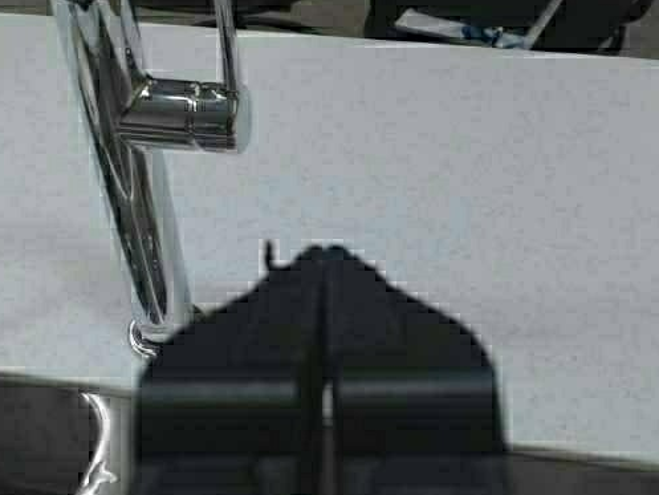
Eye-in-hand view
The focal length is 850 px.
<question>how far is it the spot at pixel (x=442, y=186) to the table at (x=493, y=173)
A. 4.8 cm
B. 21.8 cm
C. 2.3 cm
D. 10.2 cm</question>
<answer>A.</answer>
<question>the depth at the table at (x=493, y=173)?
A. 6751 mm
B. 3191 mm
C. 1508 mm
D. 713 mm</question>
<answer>D.</answer>
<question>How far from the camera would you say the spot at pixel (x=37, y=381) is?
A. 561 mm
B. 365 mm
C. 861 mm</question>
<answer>A.</answer>
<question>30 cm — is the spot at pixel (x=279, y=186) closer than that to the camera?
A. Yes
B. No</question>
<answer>B.</answer>
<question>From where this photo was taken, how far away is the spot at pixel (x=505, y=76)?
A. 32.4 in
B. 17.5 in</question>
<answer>A.</answer>
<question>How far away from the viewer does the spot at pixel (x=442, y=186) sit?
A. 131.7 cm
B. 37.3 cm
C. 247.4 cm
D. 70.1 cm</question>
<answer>D.</answer>
